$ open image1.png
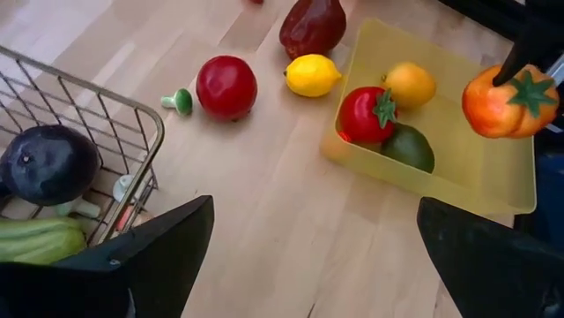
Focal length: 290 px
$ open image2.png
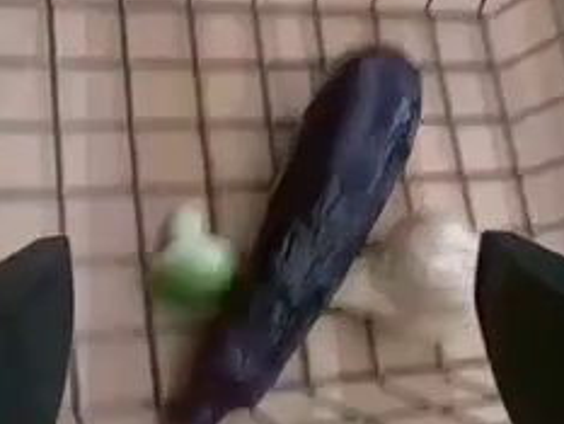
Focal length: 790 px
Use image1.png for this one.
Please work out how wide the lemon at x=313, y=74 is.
2.3 inches
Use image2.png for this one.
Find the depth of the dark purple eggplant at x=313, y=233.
10.5 inches
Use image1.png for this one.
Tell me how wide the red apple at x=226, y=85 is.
2.6 inches
